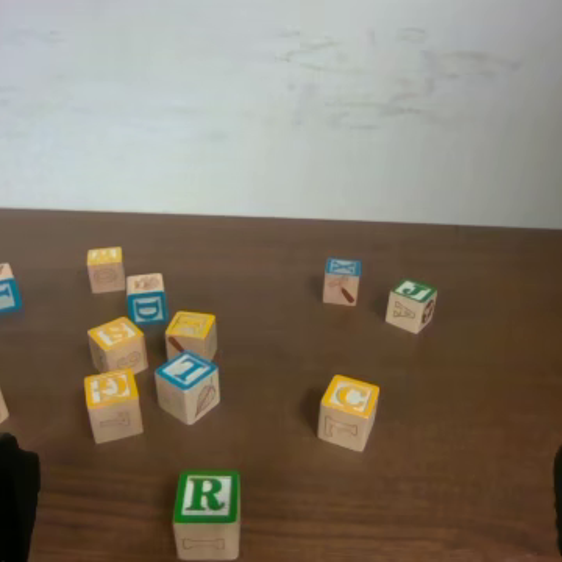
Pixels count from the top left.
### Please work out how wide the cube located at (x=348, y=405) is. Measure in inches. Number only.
1.2

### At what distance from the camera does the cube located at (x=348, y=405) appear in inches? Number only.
12.0

